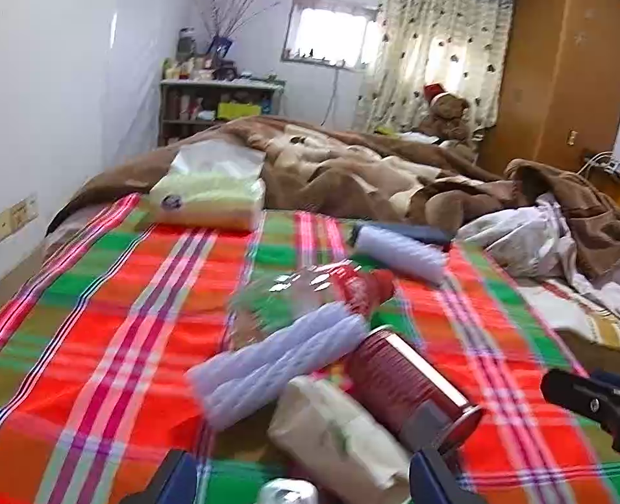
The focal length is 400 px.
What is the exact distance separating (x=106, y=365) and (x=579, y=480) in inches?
13.79

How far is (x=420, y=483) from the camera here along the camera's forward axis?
0.298 feet

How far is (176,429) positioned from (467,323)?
0.296m

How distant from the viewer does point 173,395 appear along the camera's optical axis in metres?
0.230

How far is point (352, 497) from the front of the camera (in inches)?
6.04

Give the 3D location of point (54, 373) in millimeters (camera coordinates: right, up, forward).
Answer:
(-176, -73, 224)

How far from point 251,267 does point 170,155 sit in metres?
0.476

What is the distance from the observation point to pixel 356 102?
2.632 meters

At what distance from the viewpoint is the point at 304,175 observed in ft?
2.645

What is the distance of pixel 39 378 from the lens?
216mm

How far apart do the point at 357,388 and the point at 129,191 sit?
1.719 feet

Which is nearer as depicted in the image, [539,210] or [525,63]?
[539,210]

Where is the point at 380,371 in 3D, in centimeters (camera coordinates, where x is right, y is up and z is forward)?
(4.2, -7.0, 22.8)

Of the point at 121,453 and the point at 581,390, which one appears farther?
the point at 121,453

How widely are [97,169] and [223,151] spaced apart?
4.731 feet

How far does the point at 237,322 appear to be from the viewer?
264 millimetres

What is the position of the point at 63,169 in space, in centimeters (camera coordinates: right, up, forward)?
(-96.9, 38.8, 137.3)

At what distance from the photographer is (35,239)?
1233 millimetres

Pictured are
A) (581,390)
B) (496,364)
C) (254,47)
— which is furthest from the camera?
(254,47)

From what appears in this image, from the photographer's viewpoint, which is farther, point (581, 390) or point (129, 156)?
point (129, 156)

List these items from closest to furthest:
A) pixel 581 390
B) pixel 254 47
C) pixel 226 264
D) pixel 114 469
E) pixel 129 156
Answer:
pixel 581 390 → pixel 114 469 → pixel 226 264 → pixel 129 156 → pixel 254 47

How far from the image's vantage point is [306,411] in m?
0.186

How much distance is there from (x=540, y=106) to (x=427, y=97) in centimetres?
82.9
